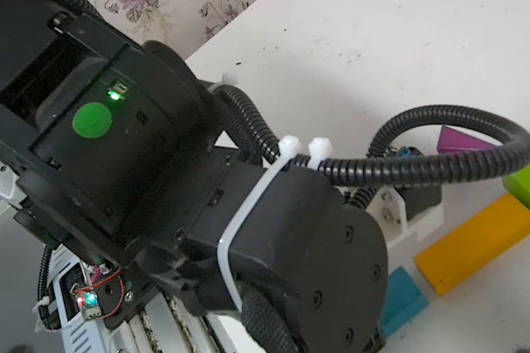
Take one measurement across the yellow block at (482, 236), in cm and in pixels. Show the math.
True size ≈ 9.1 cm
Edge pixels: (425, 278), (525, 207)
Size in the image = √((525 − 425)² + (278 − 207)²) = 123 px
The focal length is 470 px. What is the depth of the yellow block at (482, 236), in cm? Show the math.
Distance = focal length × true size / size in the image = 470 × 9.1 / 123 = 34.8 cm
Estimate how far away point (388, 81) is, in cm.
53.6
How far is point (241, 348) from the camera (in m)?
0.399
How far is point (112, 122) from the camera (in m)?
0.191
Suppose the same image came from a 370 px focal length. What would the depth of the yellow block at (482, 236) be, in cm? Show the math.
Distance = focal length × true size / size in the image = 370 × 9.1 / 123 = 27.4 cm
